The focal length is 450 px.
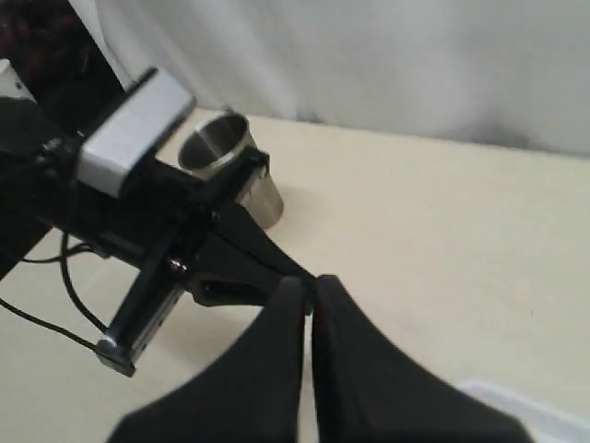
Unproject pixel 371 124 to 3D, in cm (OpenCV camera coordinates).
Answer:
(10.4, -10.6, 61.2)

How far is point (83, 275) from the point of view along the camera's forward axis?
645 millimetres

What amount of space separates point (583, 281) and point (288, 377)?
40.2cm

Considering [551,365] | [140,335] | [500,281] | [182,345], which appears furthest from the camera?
[182,345]

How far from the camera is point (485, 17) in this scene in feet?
1.369

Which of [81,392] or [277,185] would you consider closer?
[81,392]

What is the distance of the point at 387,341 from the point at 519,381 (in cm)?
33.1

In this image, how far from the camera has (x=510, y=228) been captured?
444 millimetres

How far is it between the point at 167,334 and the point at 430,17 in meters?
0.433

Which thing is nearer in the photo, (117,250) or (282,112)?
(117,250)

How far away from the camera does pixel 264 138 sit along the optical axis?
0.714 meters

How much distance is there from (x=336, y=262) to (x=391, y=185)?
0.393 ft

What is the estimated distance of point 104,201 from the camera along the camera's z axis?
0.248 m

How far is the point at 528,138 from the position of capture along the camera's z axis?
494 millimetres

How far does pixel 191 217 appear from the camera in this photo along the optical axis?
0.243 meters

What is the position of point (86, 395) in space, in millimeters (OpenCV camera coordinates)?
(-225, 208, 495)

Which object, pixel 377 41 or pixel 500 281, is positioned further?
pixel 377 41

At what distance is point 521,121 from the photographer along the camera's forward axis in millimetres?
481

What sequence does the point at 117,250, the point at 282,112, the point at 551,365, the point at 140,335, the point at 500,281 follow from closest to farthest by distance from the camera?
the point at 140,335, the point at 117,250, the point at 551,365, the point at 500,281, the point at 282,112

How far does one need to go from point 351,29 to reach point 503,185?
0.771 feet

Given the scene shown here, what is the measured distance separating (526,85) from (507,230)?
0.142 metres

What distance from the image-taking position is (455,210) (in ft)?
1.581

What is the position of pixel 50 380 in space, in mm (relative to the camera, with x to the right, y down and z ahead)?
(-282, 205, 530)
